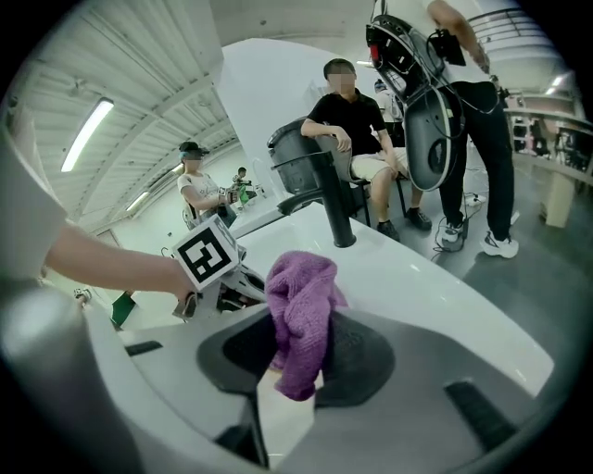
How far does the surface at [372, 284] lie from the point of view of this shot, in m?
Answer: 0.176
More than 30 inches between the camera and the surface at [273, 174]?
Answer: Yes.
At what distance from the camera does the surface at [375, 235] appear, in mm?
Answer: 248
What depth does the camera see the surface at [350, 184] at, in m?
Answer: 1.165
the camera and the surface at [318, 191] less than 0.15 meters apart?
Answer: No.
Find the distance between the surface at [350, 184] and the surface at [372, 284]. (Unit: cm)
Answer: 116.9
